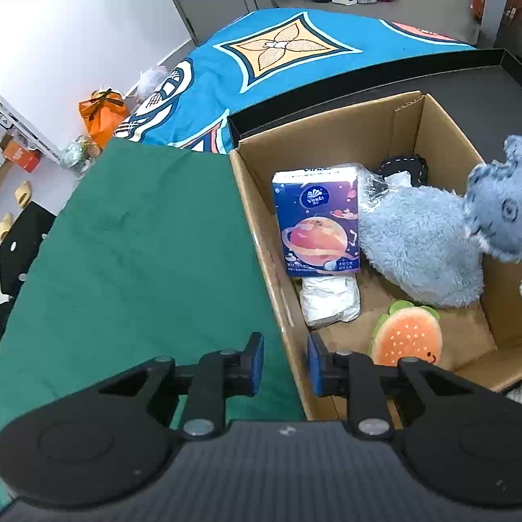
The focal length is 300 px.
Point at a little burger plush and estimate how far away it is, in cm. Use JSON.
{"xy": [407, 336], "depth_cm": 17.5}
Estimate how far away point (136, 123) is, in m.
0.377
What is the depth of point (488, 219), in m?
0.102
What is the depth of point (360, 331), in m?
0.213
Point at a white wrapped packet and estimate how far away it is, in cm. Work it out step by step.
Position in the image: (331, 298)
Edge pixels: (327, 277), (332, 323)
Span in pixels = √((332 − 327)² + (323 − 277)²) = 46 px
Physical span ≈ 3.3 cm
Depth = focal length × physical span / span in pixels = 300 × 3.3 / 46 = 21.5 cm
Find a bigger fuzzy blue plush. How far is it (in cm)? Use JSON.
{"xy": [419, 249], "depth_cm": 16.0}
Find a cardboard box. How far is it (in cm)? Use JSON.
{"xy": [430, 112], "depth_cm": 17.7}
